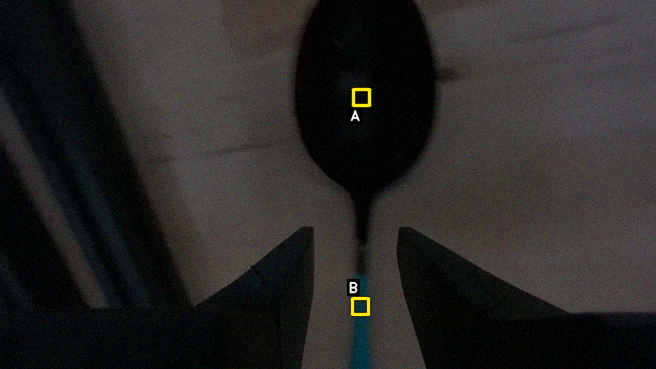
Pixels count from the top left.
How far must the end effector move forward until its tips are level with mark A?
0.5 in.
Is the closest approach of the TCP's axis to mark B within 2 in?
Yes.
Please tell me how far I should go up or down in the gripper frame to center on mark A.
Up: 1.8 in.
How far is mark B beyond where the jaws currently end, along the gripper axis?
0.6 in.
